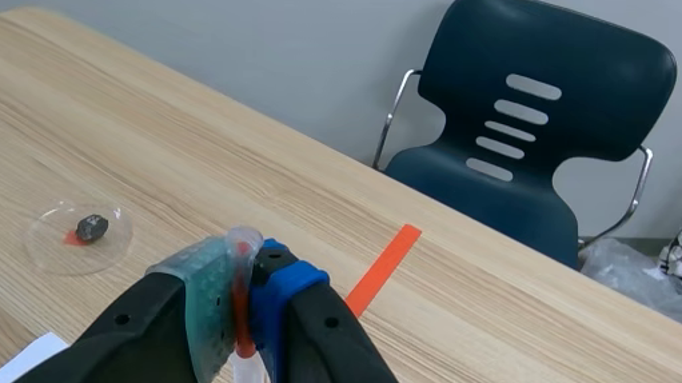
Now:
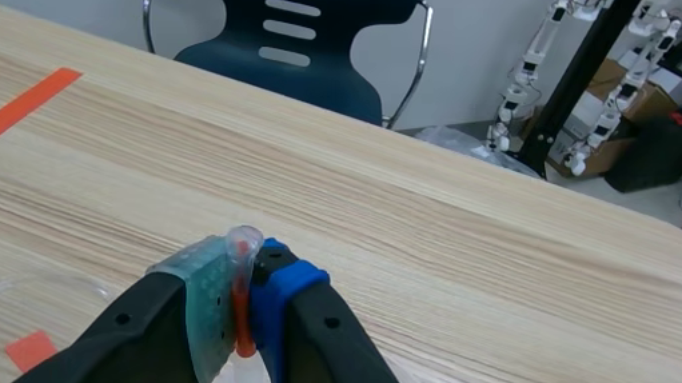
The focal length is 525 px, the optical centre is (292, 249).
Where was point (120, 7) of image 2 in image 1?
[351, 107]
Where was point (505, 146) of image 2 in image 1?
[681, 271]
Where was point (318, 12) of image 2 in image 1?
[533, 138]
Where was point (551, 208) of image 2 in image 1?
out of view
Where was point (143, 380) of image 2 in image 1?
on the gripper
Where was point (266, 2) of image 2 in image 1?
[485, 123]
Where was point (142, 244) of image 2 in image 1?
out of view
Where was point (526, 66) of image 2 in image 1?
out of view
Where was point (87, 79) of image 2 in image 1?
[423, 236]
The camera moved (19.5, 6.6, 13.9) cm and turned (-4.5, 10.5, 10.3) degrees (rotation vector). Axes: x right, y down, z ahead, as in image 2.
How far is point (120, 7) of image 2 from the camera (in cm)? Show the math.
Match in image 1: (351, 107)
Lens distortion: small
Corrected for the turn = (351, 107) rotated by (4.5, -10.5, -10.3) degrees = (224, 62)
Disparity in x = 224 - 120 = 104 px
Pixels from centre = 224 - 292 = -68 px
Depth = (focal length * move right - pixels from centre * move ahead) / disparity = (525 * 19.5 - (-68) * 13.9) / 104 = (10237.5 - (-945.2)) / 104 = 11182.7 / 104 = 107.5 cm
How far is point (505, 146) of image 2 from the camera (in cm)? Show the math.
Match in image 1: (681, 271)
Lens distortion: too large to triangulate
Depth ~ 155.2 cm
